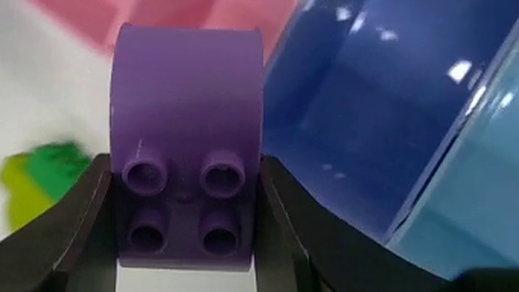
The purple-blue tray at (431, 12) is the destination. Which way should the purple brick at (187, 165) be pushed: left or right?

right

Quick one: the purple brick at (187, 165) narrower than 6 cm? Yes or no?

yes

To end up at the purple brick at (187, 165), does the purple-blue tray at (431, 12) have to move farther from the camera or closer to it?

closer

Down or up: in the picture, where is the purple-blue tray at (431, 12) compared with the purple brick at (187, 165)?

up

